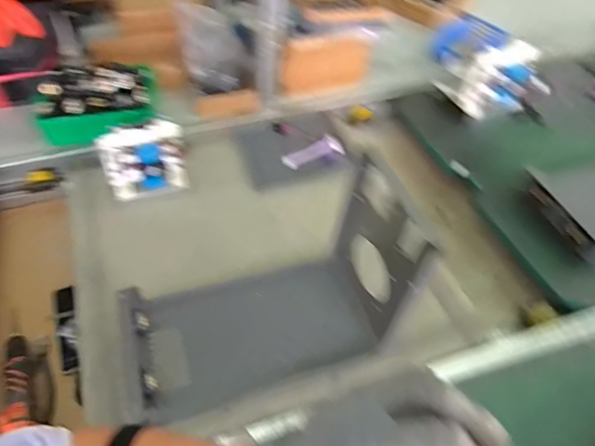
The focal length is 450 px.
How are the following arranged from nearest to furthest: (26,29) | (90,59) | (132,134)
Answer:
1. (26,29)
2. (132,134)
3. (90,59)

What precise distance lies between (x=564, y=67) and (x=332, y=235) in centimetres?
78.0

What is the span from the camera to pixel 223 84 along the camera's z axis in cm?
102.0

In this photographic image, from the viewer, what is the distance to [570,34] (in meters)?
1.71

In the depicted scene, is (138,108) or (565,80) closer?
(138,108)

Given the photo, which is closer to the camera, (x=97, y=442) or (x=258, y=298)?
(x=97, y=442)

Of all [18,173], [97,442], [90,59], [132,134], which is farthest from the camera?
[90,59]

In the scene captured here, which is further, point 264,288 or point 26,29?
point 264,288

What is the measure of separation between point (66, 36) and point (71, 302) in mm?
578

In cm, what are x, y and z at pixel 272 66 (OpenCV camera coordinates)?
(-5.5, -33.5, 94.7)

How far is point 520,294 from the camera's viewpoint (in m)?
0.80

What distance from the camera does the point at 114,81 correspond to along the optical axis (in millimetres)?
864

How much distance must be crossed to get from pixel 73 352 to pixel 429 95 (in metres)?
0.90

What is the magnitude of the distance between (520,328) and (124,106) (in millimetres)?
799

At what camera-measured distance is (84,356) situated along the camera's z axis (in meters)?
0.66

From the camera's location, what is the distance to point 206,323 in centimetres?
70.9

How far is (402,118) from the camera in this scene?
105.8 cm

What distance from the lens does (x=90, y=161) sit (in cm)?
84.2

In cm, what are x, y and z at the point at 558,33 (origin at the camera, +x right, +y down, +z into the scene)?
(93.2, -69.2, 171.6)

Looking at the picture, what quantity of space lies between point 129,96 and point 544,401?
2.839ft

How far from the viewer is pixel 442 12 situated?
1.29 m

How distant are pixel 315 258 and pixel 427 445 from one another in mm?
536

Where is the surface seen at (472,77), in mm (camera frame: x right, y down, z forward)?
(352, -300, 956)
